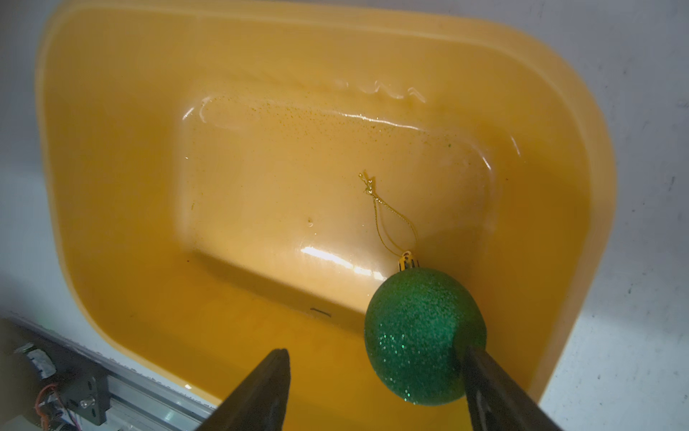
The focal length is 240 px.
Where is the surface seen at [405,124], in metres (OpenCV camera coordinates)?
(0.028, -0.050, 0.132)

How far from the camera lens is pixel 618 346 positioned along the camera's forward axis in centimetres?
13.0

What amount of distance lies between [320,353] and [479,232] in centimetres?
12.3

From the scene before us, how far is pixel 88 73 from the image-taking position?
11.7 cm

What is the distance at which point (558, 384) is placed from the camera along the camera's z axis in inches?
5.60

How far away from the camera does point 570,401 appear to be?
0.465ft

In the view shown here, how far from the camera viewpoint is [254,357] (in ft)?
0.488

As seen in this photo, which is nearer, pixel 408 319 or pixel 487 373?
pixel 487 373

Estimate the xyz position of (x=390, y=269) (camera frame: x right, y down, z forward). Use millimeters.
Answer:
(22, 27, 150)

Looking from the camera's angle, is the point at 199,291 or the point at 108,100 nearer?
the point at 108,100

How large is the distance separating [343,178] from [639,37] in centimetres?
14.8

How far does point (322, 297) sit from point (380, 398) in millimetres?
68

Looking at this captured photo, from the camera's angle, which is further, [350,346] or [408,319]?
[350,346]

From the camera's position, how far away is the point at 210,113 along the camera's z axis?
6.45 inches

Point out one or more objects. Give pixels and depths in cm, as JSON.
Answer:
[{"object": "glittery green bauble", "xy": [425, 336], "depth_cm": 9.3}, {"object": "shallow yellow plastic tray", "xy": [111, 149], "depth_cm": 14.0}]

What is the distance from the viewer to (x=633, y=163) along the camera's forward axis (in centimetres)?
11.5

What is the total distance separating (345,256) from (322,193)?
41 mm

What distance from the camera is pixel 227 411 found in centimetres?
6.6
